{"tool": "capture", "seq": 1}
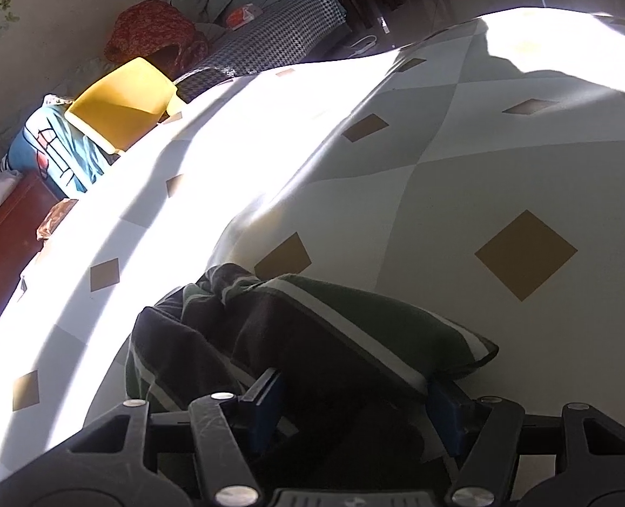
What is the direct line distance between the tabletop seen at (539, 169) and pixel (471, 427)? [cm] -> 19.6cm.
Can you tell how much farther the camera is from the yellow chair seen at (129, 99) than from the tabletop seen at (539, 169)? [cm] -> 57.7cm.
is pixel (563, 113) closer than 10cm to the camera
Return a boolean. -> False
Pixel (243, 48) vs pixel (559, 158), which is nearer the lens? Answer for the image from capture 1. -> Pixel (559, 158).
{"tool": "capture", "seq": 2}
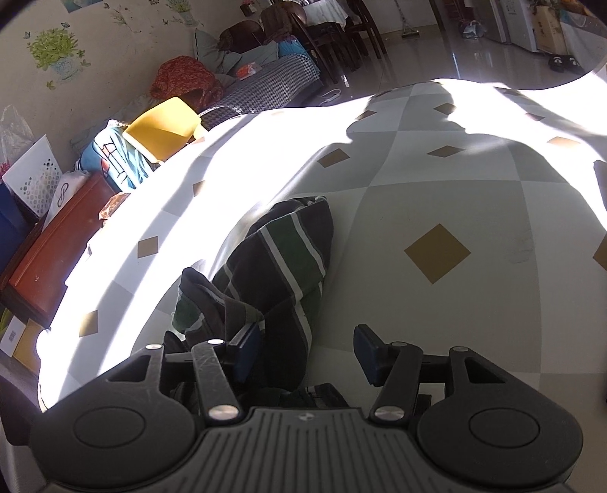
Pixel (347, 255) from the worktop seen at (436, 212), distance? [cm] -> 9.2cm.
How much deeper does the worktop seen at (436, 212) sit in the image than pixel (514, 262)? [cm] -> 6.5cm.
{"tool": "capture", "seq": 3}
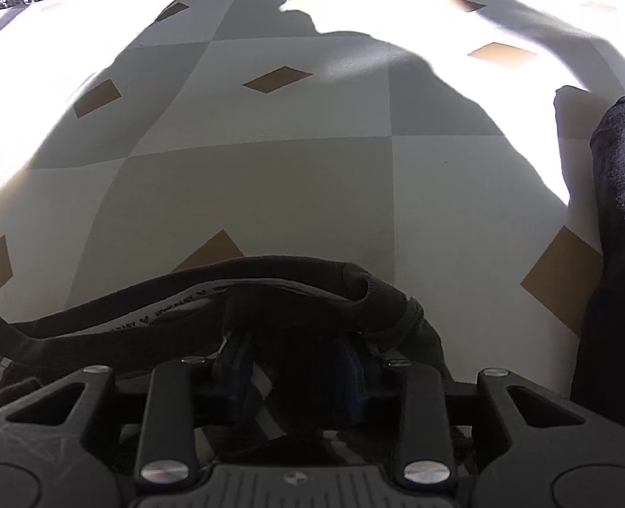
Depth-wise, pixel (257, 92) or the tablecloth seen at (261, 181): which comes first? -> The tablecloth seen at (261, 181).
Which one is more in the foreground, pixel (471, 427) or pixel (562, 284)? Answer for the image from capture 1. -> Pixel (471, 427).
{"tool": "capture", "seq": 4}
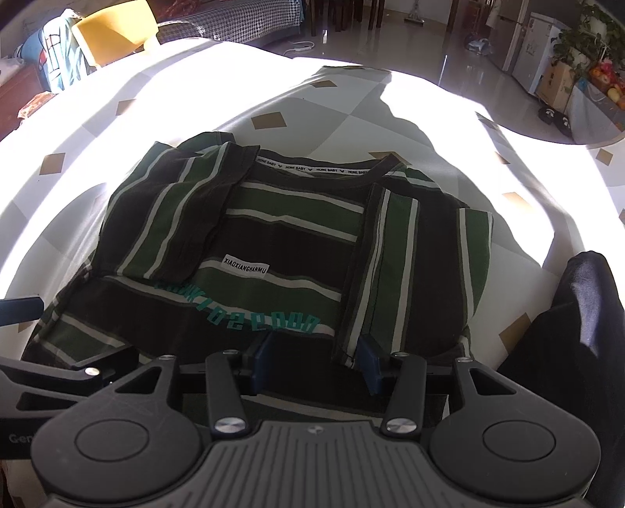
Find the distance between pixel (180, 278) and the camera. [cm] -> 20.5cm.
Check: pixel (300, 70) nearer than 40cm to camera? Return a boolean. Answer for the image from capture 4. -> False
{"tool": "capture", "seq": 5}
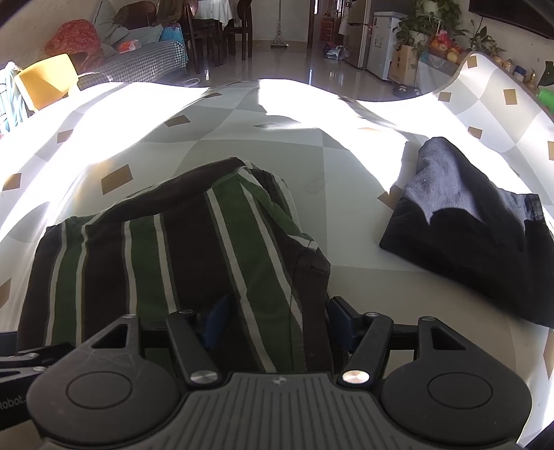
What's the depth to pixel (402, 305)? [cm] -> 17.3cm.
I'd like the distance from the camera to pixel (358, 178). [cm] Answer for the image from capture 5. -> 28.2cm.
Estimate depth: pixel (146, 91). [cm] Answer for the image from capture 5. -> 64.0cm.
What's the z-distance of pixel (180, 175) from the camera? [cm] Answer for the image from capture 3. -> 25.0cm.
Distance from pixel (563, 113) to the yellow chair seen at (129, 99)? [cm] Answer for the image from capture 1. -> 85.1cm.
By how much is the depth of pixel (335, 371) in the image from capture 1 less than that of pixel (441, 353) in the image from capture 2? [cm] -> 2.3cm.
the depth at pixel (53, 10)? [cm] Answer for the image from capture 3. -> 59.8cm.
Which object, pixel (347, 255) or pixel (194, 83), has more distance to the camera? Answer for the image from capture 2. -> Pixel (194, 83).
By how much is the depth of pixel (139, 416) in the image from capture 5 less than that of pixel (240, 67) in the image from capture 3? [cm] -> 31.2cm.
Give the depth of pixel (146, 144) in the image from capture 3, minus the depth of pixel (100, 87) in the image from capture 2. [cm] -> -73.4cm.
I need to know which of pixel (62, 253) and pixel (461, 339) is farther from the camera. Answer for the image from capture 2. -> Pixel (62, 253).
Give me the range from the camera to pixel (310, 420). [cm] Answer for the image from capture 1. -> 13.3cm.
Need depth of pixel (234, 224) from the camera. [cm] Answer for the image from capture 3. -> 22.4cm.
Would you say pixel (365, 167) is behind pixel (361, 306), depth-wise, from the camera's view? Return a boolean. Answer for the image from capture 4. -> True
